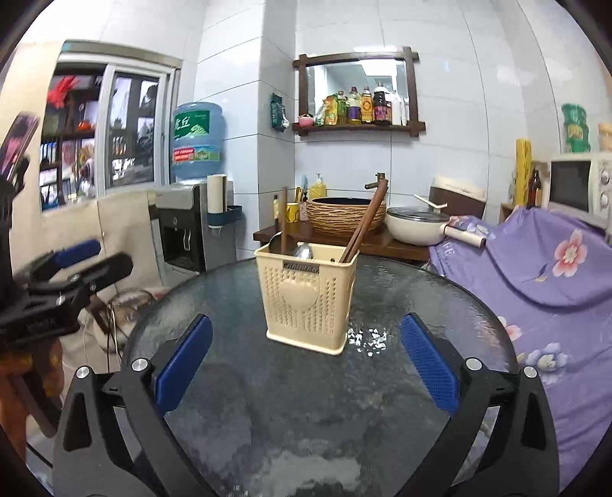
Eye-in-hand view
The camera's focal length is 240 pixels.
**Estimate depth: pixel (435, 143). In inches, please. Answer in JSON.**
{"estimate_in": 42.1}

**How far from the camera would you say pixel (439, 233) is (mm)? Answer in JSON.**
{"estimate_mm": 810}

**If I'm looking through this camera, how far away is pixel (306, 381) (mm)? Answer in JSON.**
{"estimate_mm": 289}

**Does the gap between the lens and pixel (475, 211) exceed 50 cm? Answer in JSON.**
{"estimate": true}

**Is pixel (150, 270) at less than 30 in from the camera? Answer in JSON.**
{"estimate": false}

